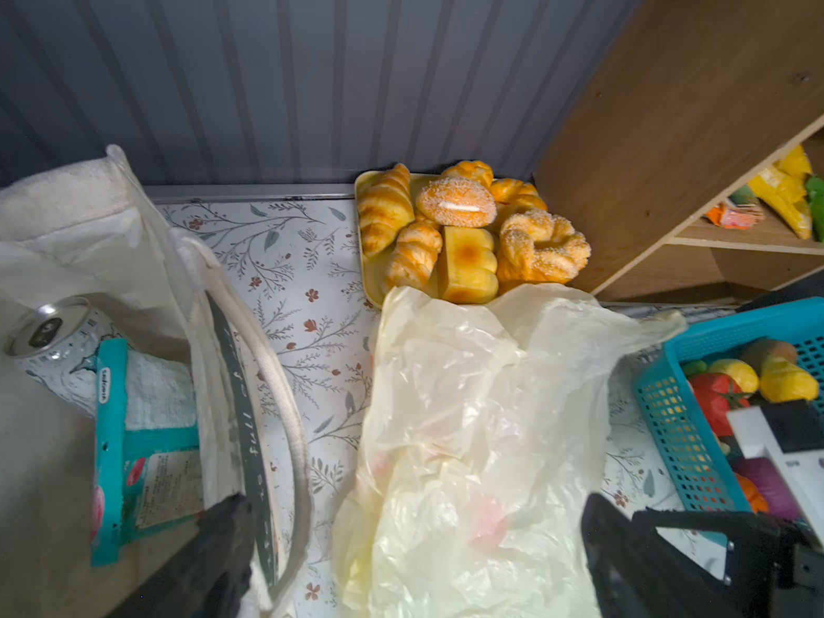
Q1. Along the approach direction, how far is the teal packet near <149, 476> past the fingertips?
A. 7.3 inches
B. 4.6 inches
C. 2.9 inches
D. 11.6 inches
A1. B

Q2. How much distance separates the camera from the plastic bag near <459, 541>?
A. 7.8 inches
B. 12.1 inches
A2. B

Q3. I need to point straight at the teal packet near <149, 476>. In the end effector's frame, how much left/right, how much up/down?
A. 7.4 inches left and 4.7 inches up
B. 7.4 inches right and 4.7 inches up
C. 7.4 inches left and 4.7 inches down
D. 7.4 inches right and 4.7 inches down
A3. C

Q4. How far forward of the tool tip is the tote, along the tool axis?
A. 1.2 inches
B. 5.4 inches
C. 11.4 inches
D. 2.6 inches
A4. B

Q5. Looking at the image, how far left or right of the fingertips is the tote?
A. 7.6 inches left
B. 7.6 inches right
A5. A

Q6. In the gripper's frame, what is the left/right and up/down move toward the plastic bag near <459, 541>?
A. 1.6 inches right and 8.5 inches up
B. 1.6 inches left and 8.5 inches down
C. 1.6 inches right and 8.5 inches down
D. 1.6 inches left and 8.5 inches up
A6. C

